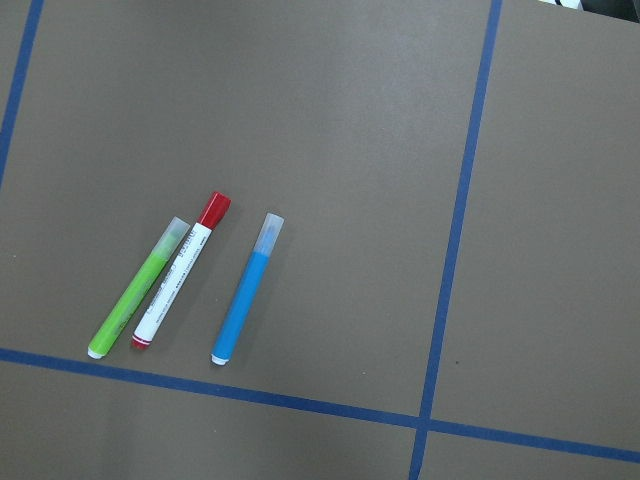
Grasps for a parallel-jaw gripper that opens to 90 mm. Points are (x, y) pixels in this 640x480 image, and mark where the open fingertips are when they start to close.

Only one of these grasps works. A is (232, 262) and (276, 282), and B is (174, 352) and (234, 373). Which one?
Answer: A

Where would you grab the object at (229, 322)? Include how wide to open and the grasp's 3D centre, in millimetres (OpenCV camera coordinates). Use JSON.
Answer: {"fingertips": [[228, 280], [268, 295]], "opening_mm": 37, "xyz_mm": [-62, 43, 397]}

